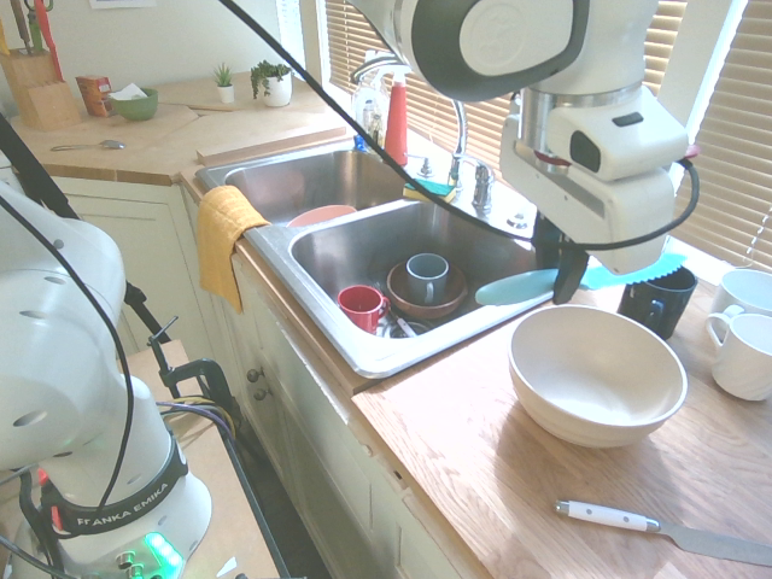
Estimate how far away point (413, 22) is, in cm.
28.8
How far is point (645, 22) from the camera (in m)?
0.31
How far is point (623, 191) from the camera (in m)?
0.32
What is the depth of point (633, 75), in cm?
32.6
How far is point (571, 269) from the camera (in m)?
0.45
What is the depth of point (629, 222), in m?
0.33
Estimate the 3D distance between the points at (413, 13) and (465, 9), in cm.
3.6
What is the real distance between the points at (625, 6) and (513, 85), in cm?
8.2
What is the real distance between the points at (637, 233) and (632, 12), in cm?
14.2
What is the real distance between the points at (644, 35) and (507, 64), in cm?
11.1
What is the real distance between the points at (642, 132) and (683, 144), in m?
0.03
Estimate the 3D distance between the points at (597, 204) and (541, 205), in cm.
9.7
